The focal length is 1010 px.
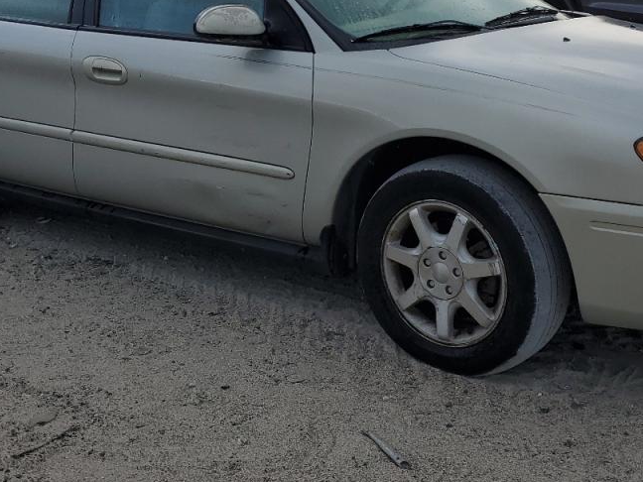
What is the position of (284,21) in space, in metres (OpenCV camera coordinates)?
(-0.13, -0.79, 3.60)

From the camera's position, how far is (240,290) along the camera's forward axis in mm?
4197

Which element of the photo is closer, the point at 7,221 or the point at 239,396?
the point at 239,396

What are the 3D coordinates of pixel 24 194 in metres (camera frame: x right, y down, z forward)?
(-1.34, -0.21, 4.60)

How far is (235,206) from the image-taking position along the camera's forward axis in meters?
3.80

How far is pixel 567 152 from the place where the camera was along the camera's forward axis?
3.03 metres

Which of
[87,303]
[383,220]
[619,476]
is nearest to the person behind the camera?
[619,476]

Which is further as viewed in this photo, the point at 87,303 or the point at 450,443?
the point at 87,303

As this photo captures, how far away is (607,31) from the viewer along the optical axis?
3.97 metres

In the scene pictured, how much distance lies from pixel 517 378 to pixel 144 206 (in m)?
1.67

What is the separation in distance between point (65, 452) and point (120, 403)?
32 centimetres

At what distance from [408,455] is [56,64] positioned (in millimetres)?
2285

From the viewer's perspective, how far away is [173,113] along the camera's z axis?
12.7 feet

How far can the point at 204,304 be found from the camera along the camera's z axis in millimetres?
4057

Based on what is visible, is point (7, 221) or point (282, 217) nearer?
point (282, 217)

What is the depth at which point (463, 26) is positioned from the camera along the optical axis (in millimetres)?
3783

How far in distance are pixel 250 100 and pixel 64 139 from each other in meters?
1.02

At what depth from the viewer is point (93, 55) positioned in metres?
4.07

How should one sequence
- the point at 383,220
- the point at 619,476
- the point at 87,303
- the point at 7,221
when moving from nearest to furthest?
the point at 619,476
the point at 383,220
the point at 87,303
the point at 7,221

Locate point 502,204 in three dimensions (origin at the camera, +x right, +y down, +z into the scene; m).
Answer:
(0.56, -0.11, 3.11)

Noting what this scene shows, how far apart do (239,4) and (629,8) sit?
22.4ft

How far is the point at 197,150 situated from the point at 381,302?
93cm

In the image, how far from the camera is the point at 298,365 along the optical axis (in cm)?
353
